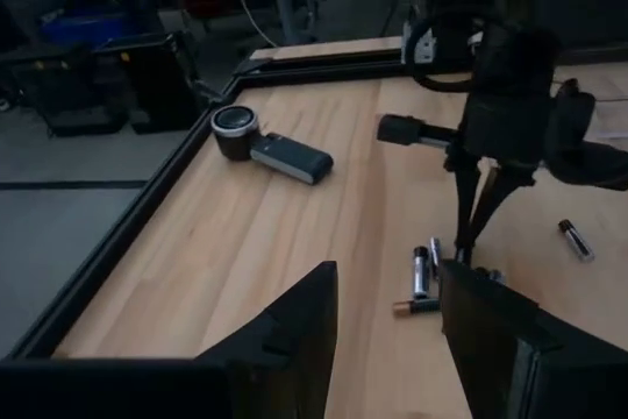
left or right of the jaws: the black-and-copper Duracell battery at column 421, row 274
right

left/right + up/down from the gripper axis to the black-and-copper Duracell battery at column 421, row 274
right: 5.1cm; down: 10.2cm

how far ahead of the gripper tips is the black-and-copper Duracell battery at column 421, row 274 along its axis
approximately 18.5cm

